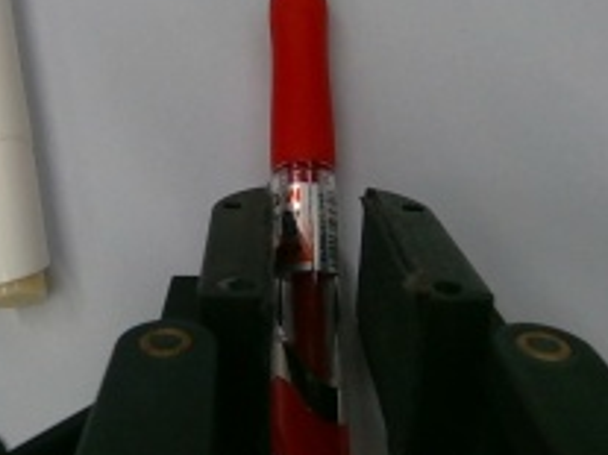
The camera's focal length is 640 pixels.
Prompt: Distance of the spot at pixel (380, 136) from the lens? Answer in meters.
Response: 0.126m, roughly.

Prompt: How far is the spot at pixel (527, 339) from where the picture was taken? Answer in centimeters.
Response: Its depth is about 7.1cm.

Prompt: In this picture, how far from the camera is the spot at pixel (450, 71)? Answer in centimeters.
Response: I'd estimate 13.0cm.

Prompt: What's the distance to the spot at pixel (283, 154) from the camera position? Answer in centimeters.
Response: I'd estimate 9.7cm.

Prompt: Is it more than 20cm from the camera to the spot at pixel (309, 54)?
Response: nope

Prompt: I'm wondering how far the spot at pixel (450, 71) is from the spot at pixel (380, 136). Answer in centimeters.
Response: They're about 2.0cm apart.

